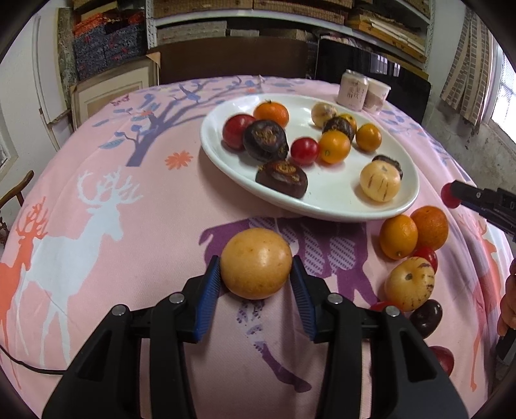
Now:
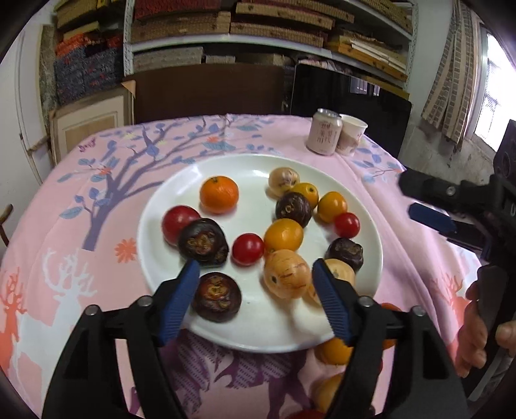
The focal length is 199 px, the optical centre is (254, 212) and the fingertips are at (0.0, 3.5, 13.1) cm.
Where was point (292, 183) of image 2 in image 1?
[332, 114]
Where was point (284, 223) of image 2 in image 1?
[334, 132]
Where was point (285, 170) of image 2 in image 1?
[326, 104]
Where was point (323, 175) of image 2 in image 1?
[357, 115]
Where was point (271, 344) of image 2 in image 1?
[345, 211]
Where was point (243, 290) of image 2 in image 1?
[307, 176]
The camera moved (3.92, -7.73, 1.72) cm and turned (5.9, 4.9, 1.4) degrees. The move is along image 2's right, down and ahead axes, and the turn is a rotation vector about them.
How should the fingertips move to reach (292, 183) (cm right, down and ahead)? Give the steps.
Same point in image 1: (332, 114)
Lens distortion: too large to triangulate
Estimated depth ≈ 24.2 cm
Right of the camera = (x - centre x) × depth / focal length = (292 - 254) × 24.2 / 199 = 4.6 cm
Down from the camera = (y - centre y) × depth / focal length = (183 - 212) × 24.2 / 199 = -3.5 cm
Offset = (right, down, depth) - fingertips = (4.6, -3.5, 24.2) - (0.0, 3.5, 13.1) = (4.6, -7.0, 11.1) cm
Between the fingers? no
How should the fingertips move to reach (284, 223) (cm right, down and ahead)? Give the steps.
Same point in image 1: (334, 132)
Lens distortion: too large to triangulate
Estimated depth ≈ 18.5 cm
Right of the camera = (x - centre x) × depth / focal length = (284 - 254) × 18.5 / 199 = 2.8 cm
Down from the camera = (y - centre y) × depth / focal length = (223 - 212) × 18.5 / 199 = 1.0 cm
Offset = (right, down, depth) - fingertips = (2.8, 1.0, 18.5) - (0.0, 3.5, 13.1) = (2.8, -2.5, 5.4) cm
Between the fingers? no
